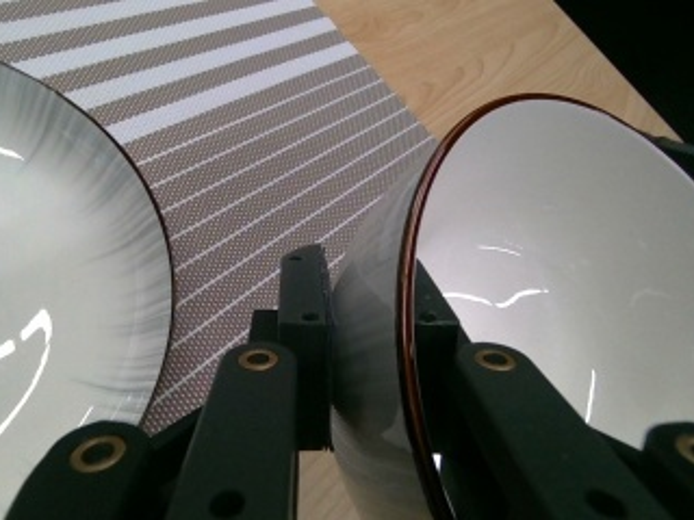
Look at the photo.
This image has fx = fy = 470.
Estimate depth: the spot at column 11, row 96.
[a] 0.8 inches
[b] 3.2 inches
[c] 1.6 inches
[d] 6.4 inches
d
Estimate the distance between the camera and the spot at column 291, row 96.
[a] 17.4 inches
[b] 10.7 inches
b
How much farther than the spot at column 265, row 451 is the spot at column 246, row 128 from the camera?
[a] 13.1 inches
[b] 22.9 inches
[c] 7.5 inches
c
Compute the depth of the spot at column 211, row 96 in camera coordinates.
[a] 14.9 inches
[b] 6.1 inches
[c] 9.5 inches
c
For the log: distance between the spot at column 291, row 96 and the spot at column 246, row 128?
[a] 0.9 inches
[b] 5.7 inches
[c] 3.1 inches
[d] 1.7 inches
d
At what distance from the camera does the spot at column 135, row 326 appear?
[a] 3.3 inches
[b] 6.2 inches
b
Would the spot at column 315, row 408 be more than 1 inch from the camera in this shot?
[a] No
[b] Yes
b
